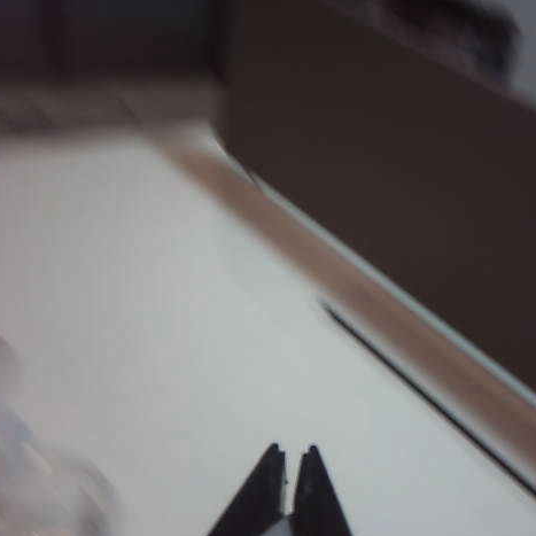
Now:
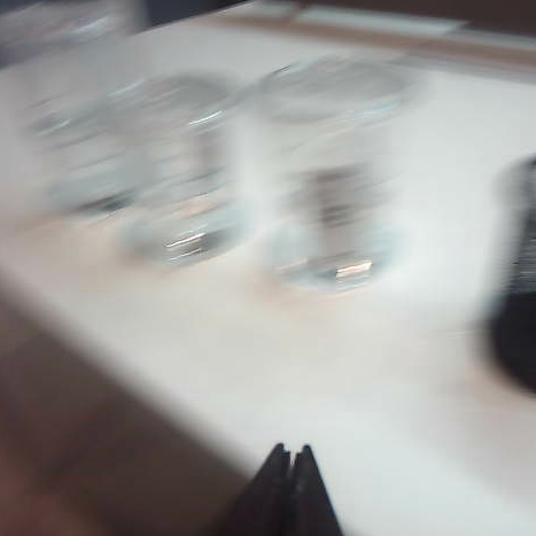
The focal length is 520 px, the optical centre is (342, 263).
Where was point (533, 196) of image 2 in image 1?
out of view
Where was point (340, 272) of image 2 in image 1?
out of view
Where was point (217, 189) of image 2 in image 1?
out of view
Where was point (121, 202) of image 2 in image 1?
out of view
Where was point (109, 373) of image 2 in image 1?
out of view
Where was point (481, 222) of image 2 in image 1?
out of view
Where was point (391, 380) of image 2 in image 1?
out of view
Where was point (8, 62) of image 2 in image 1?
out of view
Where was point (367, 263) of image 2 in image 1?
out of view
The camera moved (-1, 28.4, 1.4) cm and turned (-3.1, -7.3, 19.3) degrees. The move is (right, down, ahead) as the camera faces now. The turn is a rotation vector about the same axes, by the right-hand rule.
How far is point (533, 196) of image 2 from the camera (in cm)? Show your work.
In image 1: out of view, so can't triangulate
Depth by eye ~ 23.7 cm
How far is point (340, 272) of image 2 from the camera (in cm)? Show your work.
In image 1: out of view, so can't triangulate
Depth by eye ~ 33.1 cm
